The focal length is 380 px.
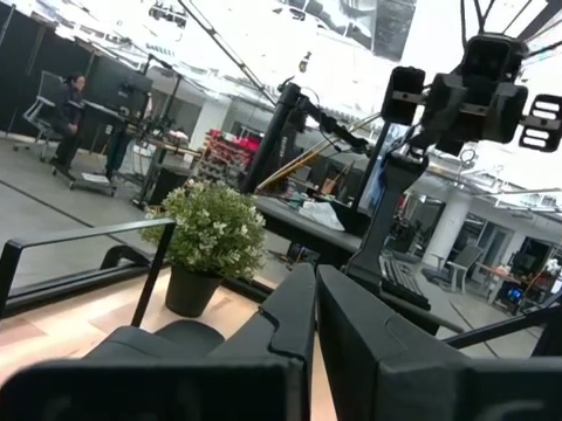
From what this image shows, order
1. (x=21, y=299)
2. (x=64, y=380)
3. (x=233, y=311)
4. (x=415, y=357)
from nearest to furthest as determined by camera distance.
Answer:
(x=64, y=380) < (x=415, y=357) < (x=21, y=299) < (x=233, y=311)

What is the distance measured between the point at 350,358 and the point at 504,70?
448mm

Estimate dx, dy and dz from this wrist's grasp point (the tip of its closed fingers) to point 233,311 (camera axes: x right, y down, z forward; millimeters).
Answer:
(-99, 170, 602)

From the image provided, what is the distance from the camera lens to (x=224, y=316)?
2.211 feet

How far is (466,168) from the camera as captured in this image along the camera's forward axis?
3.91 metres

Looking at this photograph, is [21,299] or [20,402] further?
[21,299]

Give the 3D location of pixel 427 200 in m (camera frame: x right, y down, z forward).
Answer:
(1.534, -0.103, 3.952)

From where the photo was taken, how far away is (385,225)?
2.402 ft

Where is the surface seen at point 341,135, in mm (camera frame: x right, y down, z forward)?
(216, -271, 1365)

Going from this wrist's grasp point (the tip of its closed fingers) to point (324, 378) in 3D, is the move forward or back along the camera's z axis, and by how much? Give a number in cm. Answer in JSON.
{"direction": "forward", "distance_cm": 49.0}

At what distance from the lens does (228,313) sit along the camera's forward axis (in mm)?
691

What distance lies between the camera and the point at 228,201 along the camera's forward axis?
59.4 centimetres

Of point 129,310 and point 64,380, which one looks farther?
point 129,310

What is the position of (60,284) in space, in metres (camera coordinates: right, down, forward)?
(-0.313, 0.106, 0.533)

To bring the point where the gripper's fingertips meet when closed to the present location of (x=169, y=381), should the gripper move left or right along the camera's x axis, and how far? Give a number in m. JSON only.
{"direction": "left", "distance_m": 0.020}

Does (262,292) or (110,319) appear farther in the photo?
(262,292)

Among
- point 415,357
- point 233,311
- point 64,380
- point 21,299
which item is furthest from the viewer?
point 233,311

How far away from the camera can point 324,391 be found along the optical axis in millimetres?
562

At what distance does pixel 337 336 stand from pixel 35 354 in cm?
44.7

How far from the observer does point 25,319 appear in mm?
454

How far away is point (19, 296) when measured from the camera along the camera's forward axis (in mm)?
473

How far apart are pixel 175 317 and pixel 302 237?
0.57 meters

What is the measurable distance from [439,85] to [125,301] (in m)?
0.53

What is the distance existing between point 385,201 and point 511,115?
13.79 inches

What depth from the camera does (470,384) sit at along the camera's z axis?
0.04 meters

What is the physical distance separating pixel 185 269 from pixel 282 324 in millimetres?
541

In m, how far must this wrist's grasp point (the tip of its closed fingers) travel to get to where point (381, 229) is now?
0.65
